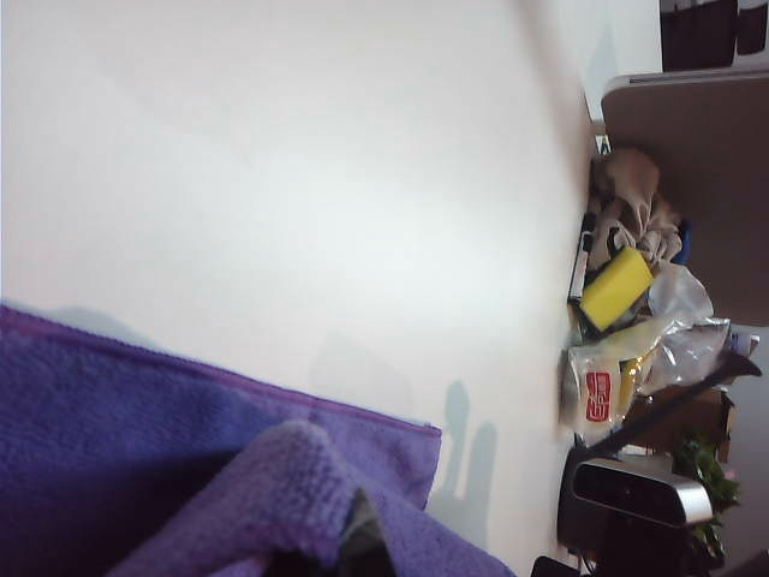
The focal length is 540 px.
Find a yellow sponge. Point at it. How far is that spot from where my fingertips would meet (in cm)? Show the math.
Where the fingertips would meet: pixel (341, 508), depth ≈ 9.5 cm
Yellow sponge: pixel (614, 289), depth ≈ 74.4 cm
Forward = object depth − fingertip depth = 74.4 − 9.5 = 64.9 cm
Right of the fingertips ≈ 30.8 cm
Down from the fingertips ≈ -3.9 cm
Distance = √(forward² + right² + down²) = √(64.9² + 30.8² + (-3.9)²) = 71.9 cm
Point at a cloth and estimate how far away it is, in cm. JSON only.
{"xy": [144, 458], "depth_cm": 16.9}
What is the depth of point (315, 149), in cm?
23.2
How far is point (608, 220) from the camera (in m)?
0.763
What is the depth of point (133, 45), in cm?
15.6
